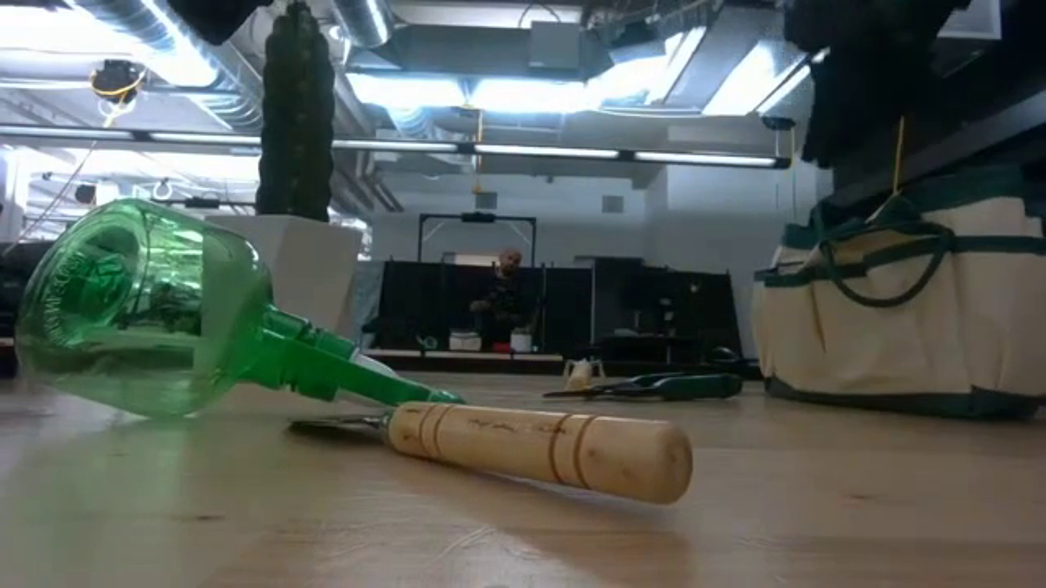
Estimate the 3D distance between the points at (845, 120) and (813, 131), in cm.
2.6
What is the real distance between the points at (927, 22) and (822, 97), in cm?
7.7
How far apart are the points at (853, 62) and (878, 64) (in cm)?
1.7
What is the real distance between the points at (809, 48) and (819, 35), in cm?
13.3
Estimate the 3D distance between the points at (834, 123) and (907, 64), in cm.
7.6
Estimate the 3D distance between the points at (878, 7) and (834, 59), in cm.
4.9
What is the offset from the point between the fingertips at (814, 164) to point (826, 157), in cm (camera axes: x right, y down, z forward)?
1.3, -0.7, 0.6
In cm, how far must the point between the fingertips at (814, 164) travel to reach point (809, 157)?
2.0
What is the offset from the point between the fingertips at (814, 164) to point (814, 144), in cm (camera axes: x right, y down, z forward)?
-1.1, -1.1, -2.1
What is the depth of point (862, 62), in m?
0.38
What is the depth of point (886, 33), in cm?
35.5
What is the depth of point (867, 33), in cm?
34.5
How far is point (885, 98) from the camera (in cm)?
43.2
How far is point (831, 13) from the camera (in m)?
0.36
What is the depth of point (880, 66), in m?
0.39
